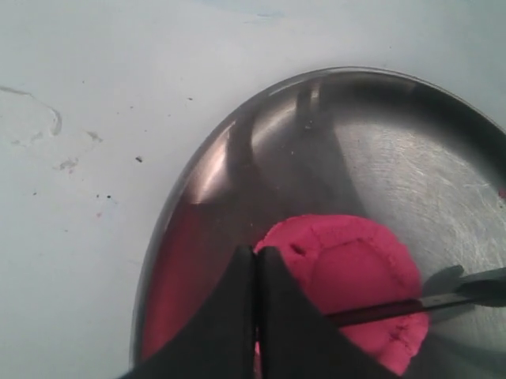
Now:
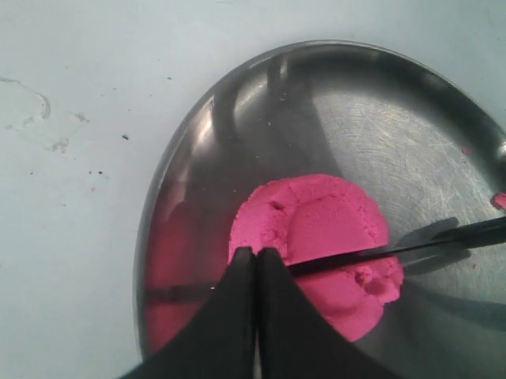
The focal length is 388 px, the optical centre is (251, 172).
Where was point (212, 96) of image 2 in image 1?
[234, 120]
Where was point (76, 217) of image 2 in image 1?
[78, 244]
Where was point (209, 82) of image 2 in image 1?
[231, 105]
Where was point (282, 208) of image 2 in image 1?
[304, 253]
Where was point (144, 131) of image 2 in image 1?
[159, 154]
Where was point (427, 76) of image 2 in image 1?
[465, 112]
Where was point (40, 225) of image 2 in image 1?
[38, 251]
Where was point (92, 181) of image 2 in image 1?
[99, 206]
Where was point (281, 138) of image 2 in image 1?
[305, 169]
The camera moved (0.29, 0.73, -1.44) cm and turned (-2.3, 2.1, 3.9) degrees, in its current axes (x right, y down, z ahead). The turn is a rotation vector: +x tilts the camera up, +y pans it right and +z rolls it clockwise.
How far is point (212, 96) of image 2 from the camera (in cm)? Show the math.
Same point in image 1: (234, 120)
Lens distortion: small
Without the rotation = (234, 120) rotated by (2.3, -2.1, -3.9) degrees = (216, 106)
Parallax in y = 106 - 96 = 10 px
Pixels from centre = 106 - 172 = -66 px
Depth = (focal length · move down - pixels from centre · move ahead) / parallax = (388 · 0.73 - (-66) · (-1.44)) / 10 = (283.24 - 95.04) / 10 = 188.2 / 10 = 18.8 cm
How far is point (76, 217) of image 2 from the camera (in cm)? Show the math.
Same point in image 1: (78, 244)
Lens distortion: small
Without the rotation = (78, 244) rotated by (2.3, -2.1, -3.9) degrees = (67, 241)
Parallax in y = 241 - 217 = 24 px
Pixels from centre = 241 - 172 = 69 px
Depth = (focal length · move down - pixels from centre · move ahead) / parallax = (388 · 0.73 - 69 · (-1.44)) / 24 = (283.24 - (-99.36)) / 24 = 382.6 / 24 = 15.9 cm
